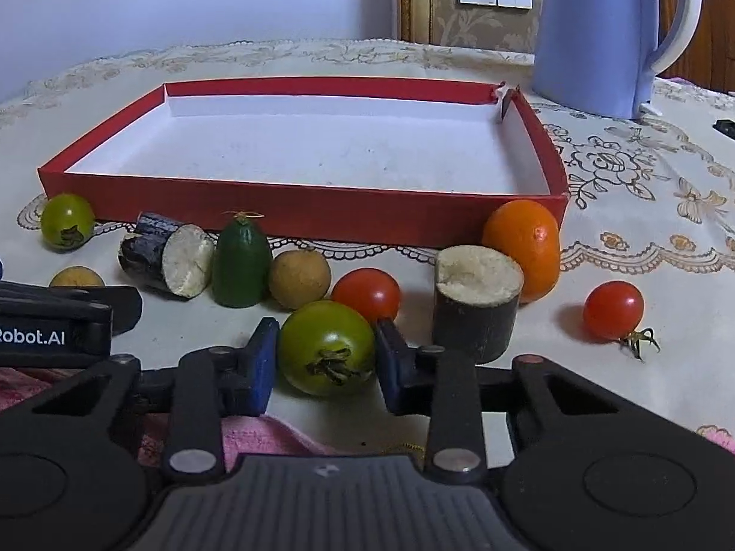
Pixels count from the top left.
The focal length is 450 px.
Suppose the wrist-camera picture is spun 180 degrees. Of the green tomato seen at (325, 348) or the dark green cucumber stub seen at (241, 256), which ends up closer to the image's bottom?
Answer:
the dark green cucumber stub
Suppose a haze effect is added that grows stronger toward the top of the picture; which of the green tomato seen at (325, 348) or the dark green cucumber stub seen at (241, 256) looks hazier?
Answer:
the dark green cucumber stub
